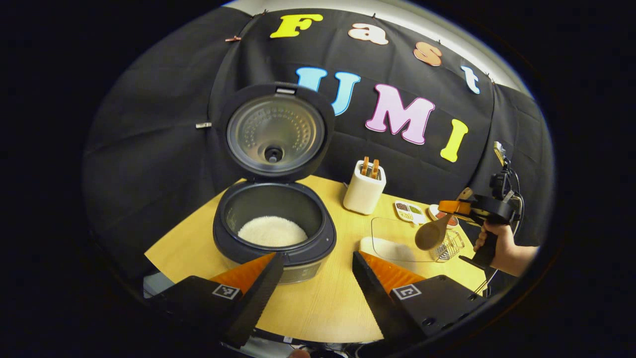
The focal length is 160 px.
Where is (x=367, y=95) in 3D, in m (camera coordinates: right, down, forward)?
(0.253, -0.503, 0.669)

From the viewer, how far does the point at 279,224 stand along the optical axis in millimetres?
384

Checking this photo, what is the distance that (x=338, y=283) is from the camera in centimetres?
29.7

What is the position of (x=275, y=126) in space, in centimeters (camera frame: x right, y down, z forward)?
(-8.8, -13.0, 30.1)

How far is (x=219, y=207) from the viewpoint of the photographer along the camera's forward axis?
0.867 ft

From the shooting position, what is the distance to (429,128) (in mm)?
670

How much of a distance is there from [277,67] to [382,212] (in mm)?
1018

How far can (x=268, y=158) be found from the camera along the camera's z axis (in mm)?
341

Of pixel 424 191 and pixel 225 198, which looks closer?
pixel 225 198

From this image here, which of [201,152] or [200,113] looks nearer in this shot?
[200,113]

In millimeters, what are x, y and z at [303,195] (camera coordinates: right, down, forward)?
(-34, 36, 371)

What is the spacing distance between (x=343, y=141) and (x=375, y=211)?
42.6cm

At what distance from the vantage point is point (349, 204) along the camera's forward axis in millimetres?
586

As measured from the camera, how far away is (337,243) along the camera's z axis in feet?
1.400

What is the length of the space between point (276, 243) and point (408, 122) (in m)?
0.850

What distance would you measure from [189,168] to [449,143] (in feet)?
5.029

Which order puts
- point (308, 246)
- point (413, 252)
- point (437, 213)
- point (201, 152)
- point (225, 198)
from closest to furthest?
point (308, 246) < point (225, 198) < point (413, 252) < point (437, 213) < point (201, 152)

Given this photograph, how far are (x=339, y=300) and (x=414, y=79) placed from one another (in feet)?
3.569

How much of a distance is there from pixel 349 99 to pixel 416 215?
0.714m

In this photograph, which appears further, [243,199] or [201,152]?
[201,152]

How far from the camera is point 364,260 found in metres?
0.119

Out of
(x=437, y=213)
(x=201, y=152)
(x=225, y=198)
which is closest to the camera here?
(x=225, y=198)

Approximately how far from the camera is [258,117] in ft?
0.894
